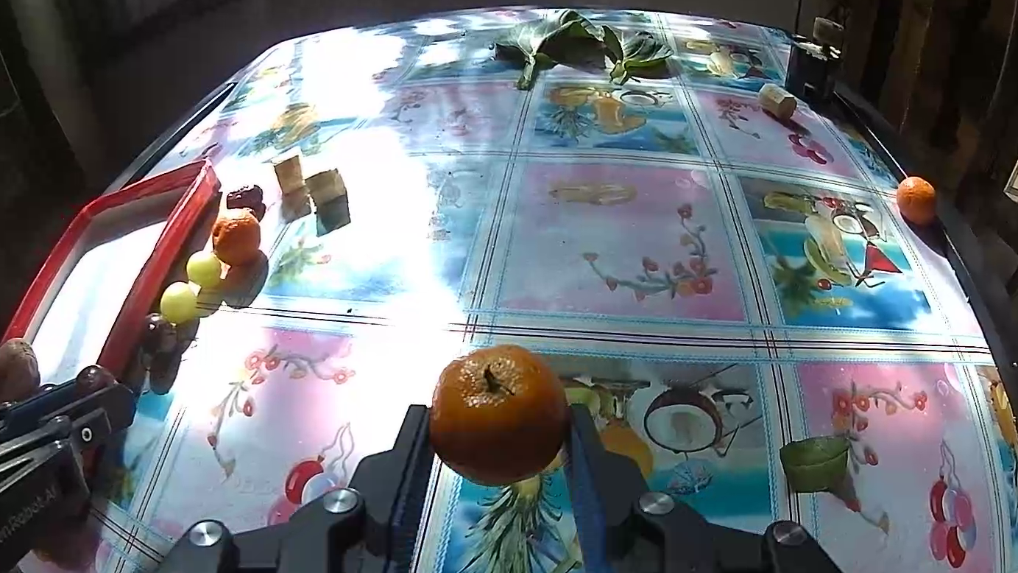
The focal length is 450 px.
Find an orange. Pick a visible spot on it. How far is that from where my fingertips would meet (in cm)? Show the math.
Where the fingertips would meet: at (498, 429), depth ≈ 12.9 cm
Orange: at (497, 409), depth ≈ 9.9 cm
Forward = object depth - fingertip depth = 9.9 - 12.9 = -3.0 cm
Right of the fingertips ≈ 0.0 cm
Down from the fingertips ≈ -1.3 cm
Distance = sqrt(forward^2 + right^2 + down^2) = sqrt((-3.0)^2 + 0.0^2 + (-1.3)^2) = 3.3 cm
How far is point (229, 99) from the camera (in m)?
0.518
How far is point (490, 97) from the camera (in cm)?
37.8
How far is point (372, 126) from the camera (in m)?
0.369
